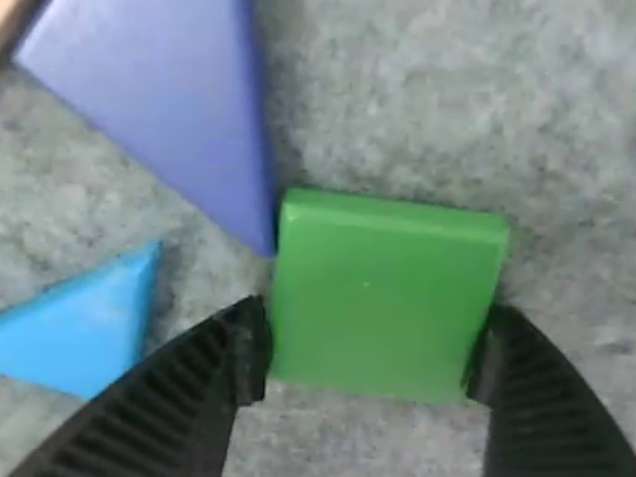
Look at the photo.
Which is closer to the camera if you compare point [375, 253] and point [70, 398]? point [375, 253]
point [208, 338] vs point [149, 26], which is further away point [208, 338]
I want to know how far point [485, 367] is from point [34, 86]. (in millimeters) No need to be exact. 83 millimetres
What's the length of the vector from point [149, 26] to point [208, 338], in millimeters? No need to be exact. 50 millimetres
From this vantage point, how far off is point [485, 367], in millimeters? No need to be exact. 108 millimetres
